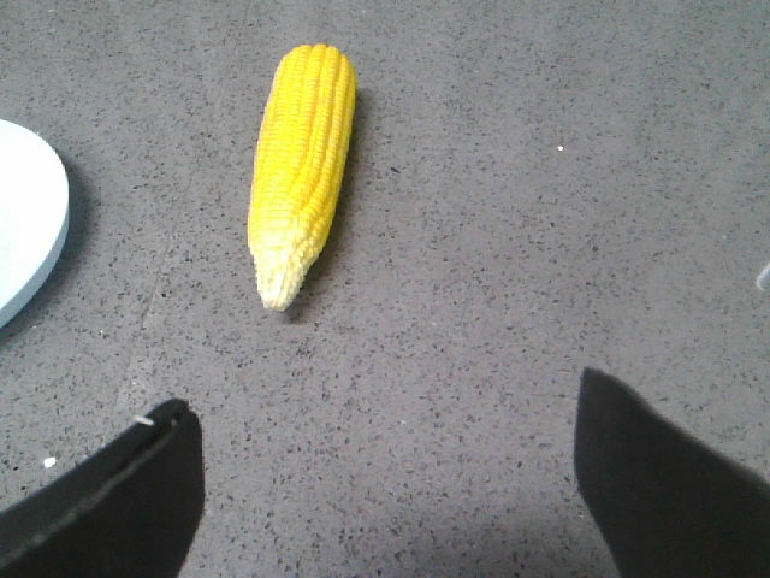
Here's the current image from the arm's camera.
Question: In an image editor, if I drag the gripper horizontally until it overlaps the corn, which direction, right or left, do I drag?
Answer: left

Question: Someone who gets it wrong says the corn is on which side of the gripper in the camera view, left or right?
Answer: right

